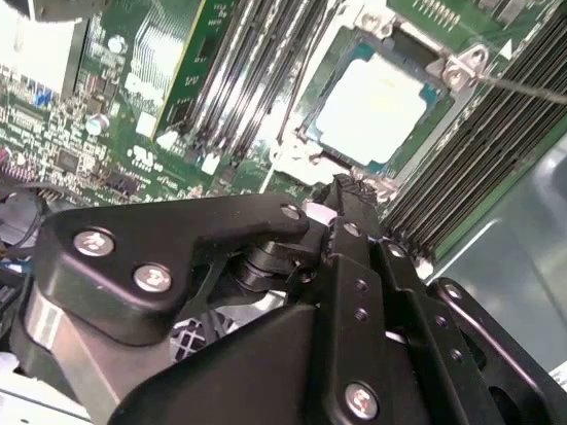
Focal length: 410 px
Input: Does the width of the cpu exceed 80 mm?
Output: Nope
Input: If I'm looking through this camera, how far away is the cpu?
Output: Roughly 195 mm
